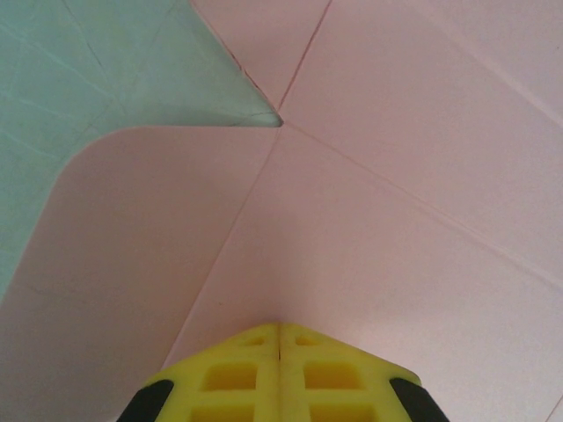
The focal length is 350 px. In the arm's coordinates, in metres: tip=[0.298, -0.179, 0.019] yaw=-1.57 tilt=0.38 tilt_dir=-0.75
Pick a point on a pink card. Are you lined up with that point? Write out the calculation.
Pink card: pixel (396, 176)
Where the gripper would land: (277, 339)
Gap right in the image ≈ 0.033 m
Gap up in the image ≈ 0.044 m
Image right, in the arm's axes = (cos(yaw), sin(yaw)) = (cos(-1.57), sin(-1.57)) = (0.001, -1.000)
Image up, in the arm's axes = (-sin(yaw), cos(yaw)) = (1.000, 0.001)
Move = gap right × image right + gap up × image up = 0.033 × (0.001, -1.000) + 0.044 × (1.000, 0.001) = (0.044, -0.033) m
Goal = tip + move = (0.298, -0.179) + (0.044, -0.033) = (0.342, -0.212) m
Length of the move = √(0.044² + (-0.033)²) = 0.055 m
Lined up (within 0.02 m)? 0.055 ≥ 0.02, so no
